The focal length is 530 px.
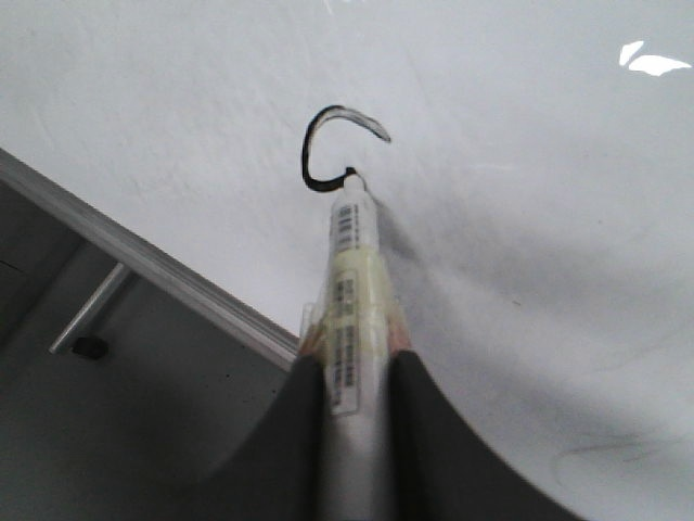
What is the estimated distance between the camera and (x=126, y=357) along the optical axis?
46.82 inches

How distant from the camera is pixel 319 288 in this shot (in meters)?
0.210

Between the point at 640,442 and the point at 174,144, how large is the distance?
0.201 metres

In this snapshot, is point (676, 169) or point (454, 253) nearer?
point (676, 169)

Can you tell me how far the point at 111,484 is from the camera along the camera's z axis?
1081mm

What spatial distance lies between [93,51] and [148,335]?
1070 mm

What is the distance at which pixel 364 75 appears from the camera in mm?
165

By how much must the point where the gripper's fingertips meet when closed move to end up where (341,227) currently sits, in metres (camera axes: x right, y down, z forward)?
(-0.004, -0.038, 0.030)

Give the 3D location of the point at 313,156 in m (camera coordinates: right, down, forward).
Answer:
(-0.013, -0.033, 0.187)

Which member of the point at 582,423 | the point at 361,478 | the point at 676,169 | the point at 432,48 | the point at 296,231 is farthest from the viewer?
the point at 296,231

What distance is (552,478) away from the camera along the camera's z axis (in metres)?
0.185

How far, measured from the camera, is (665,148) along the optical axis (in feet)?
0.427

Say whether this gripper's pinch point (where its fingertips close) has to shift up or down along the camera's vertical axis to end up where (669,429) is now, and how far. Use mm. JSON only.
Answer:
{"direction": "down", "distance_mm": 21}

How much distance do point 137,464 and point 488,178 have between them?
1.143m

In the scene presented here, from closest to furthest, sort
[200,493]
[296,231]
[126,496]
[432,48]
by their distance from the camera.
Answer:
[200,493], [432,48], [296,231], [126,496]

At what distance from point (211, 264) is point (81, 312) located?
1126 mm

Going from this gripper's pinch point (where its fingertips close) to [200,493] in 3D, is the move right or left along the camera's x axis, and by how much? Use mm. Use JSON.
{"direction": "left", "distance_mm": 20}

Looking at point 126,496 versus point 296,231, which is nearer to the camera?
point 296,231

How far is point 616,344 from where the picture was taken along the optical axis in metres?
0.156

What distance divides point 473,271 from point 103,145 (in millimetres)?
181

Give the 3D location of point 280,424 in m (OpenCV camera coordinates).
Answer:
(-0.011, 0.028, 0.086)

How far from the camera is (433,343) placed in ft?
0.627

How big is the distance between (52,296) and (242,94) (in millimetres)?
1290

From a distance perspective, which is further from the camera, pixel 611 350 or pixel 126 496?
pixel 126 496

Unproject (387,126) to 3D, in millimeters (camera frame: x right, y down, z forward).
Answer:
(11, -39, 167)

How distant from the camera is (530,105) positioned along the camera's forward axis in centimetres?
14.3

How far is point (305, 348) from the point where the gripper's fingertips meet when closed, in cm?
1.6
